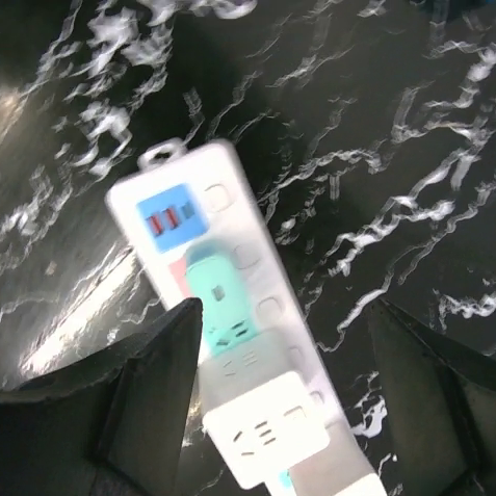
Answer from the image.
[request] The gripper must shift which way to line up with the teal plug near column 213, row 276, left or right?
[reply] left
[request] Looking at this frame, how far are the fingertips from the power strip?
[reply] 12.6 centimeters
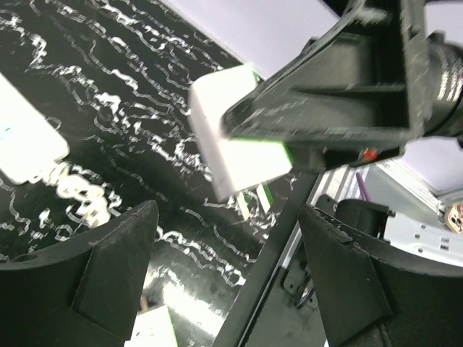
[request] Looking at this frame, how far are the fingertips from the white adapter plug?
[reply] 3.2 centimeters
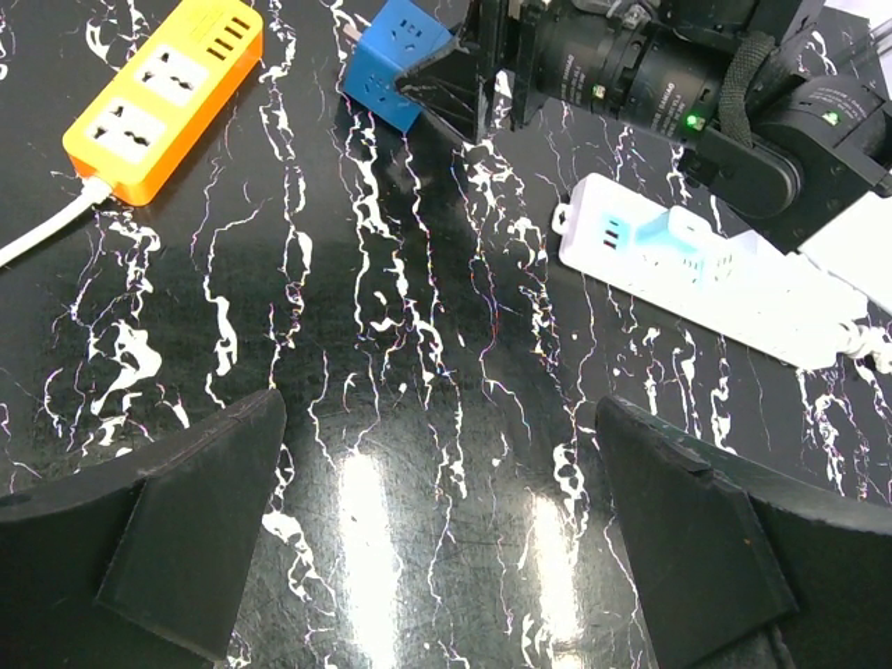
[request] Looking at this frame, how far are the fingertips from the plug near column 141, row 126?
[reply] 30.6 centimeters
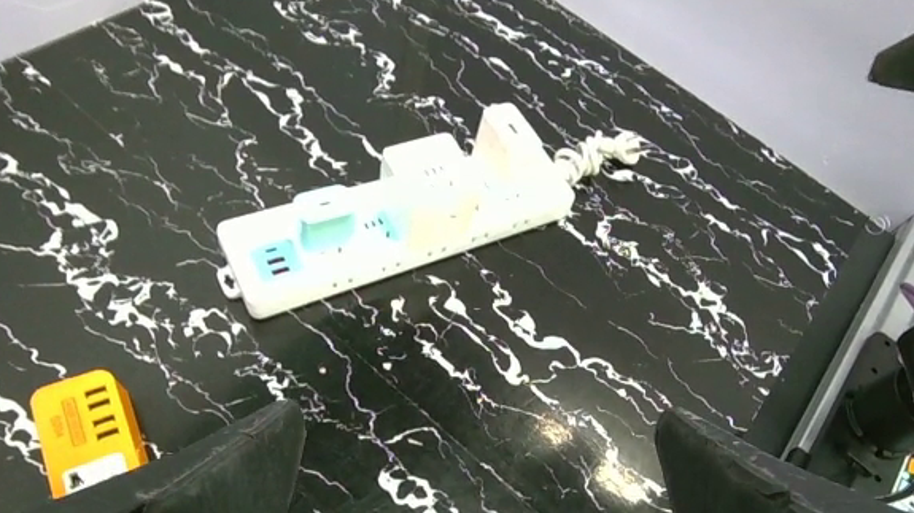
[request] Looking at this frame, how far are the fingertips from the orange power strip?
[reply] 35.0 centimeters
